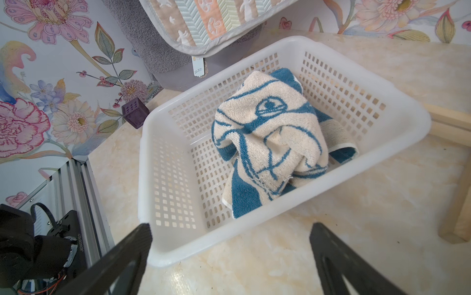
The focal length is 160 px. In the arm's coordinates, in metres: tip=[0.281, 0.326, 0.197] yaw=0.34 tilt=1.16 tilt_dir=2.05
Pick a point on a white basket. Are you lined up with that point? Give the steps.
White basket: pixel (184, 170)
Spot straight below the gripper: (270, 263)
Error right in the picture ≈ -0.148 m
Error up in the picture ≈ 0.145 m
Picture right, in the arm's axes = (cos(yaw), sin(yaw)) = (cos(0.34), sin(0.34)) = (0.943, 0.333)
Picture up, in the arm's axes = (-sin(yaw), cos(yaw)) = (-0.333, 0.943)
Move = error right · picture right + error up · picture up = -0.148 · (0.943, 0.333) + 0.145 · (-0.333, 0.943) = (-0.188, 0.087) m
Goal = tip + move = (0.281, 0.326) + (-0.188, 0.087) = (0.093, 0.413) m
Length of the move = √((-0.188)² + 0.087²) = 0.207 m
Lined up (within 0.02 m)? 0.207 ≥ 0.02, so no
